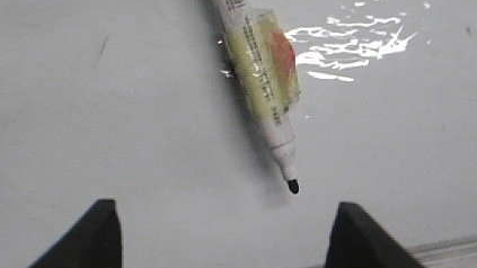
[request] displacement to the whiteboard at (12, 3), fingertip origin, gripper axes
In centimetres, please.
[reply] Left: 9.7 cm, up: 1.5 cm, forward: 16.0 cm.
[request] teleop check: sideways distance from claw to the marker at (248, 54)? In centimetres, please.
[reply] Right: 1.2 cm.
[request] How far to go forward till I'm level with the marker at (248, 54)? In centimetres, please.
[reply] 13.4 cm.
